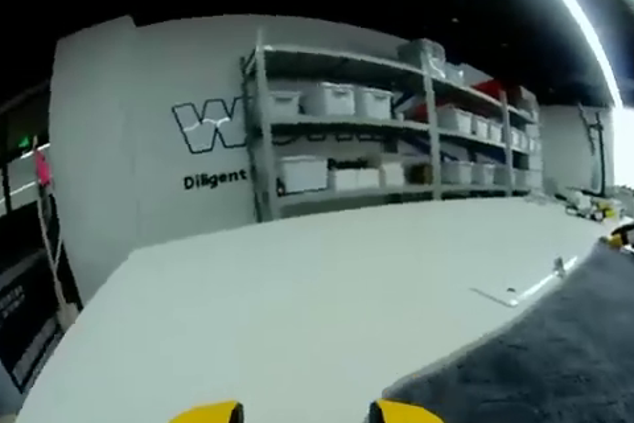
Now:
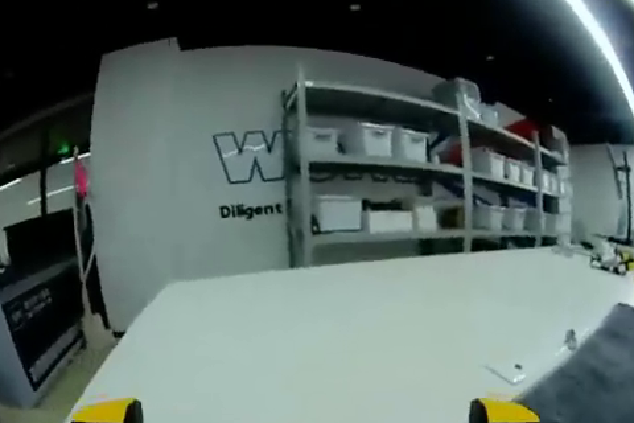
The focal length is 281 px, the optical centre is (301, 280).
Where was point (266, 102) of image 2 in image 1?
[224, 70]
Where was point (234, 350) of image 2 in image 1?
[204, 298]
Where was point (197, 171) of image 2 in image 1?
[158, 145]
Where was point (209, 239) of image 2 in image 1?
[175, 213]
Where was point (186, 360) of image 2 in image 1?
[154, 314]
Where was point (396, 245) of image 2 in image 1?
[365, 200]
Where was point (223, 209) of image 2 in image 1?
[187, 180]
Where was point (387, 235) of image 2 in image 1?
[354, 193]
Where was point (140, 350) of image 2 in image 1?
[107, 314]
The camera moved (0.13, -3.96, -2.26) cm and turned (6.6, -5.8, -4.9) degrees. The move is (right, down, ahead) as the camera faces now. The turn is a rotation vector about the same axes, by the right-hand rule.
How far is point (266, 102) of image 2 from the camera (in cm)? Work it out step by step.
In image 1: (224, 70)
Lens distortion: too large to triangulate
Depth ≈ 209.9 cm
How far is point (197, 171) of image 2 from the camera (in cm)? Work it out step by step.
In image 1: (158, 145)
Lens distortion: too large to triangulate
Depth ≈ 209.1 cm
